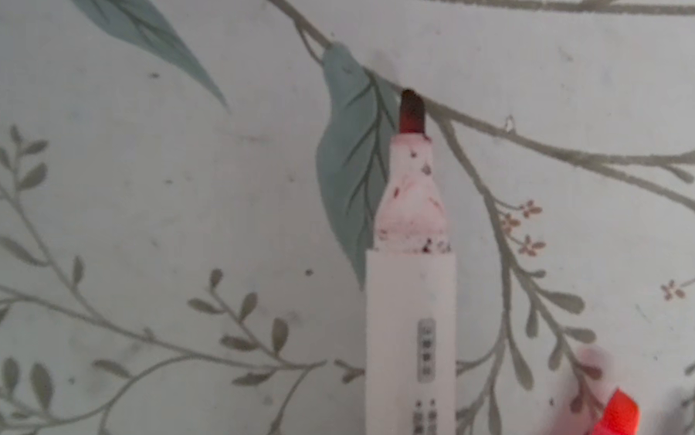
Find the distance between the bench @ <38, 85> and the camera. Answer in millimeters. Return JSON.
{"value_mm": 98}
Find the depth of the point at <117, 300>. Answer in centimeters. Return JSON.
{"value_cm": 9.9}
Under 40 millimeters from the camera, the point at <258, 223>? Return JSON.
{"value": false}
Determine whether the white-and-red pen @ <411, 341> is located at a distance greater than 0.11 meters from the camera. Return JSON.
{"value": false}
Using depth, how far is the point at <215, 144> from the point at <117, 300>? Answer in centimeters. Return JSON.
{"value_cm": 3.1}
